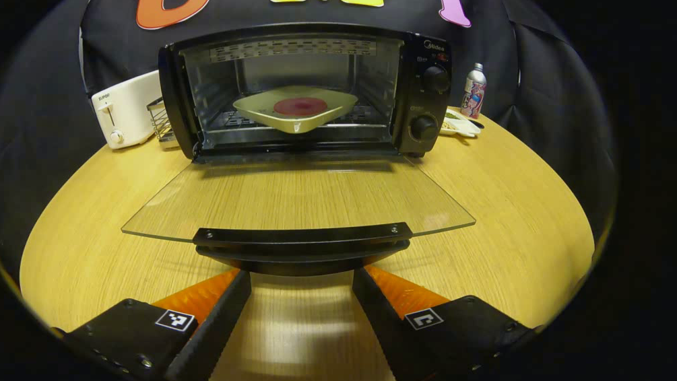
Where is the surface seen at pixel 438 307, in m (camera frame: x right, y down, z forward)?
(0.049, 0.062, 0.078)

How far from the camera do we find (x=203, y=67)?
19.1 cm

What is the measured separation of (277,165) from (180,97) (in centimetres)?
15.7

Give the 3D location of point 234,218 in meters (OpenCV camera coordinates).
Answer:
(-0.100, 0.032, 0.189)

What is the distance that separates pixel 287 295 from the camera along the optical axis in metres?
0.140

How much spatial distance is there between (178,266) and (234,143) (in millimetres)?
171

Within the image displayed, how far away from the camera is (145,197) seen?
0.623ft

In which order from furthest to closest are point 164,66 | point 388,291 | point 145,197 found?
point 145,197
point 164,66
point 388,291

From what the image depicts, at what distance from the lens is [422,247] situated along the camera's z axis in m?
0.181

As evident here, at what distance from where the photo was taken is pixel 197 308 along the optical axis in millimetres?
75

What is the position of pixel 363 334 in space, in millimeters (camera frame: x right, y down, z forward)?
(23, 115, 119)

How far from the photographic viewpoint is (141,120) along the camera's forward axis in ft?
0.855

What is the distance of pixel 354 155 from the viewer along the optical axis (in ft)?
0.839

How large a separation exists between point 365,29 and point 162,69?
21.7 cm

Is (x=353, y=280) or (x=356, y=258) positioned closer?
(x=356, y=258)

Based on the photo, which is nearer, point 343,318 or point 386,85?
point 343,318

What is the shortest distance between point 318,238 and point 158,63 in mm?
250

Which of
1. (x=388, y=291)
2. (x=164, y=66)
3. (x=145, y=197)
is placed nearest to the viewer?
(x=388, y=291)

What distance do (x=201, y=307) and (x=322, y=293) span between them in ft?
0.294

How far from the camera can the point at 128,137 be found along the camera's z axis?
0.247 meters

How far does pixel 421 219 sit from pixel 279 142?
18.4 centimetres

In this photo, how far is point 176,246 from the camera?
0.153 metres

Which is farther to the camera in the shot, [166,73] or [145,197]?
[145,197]
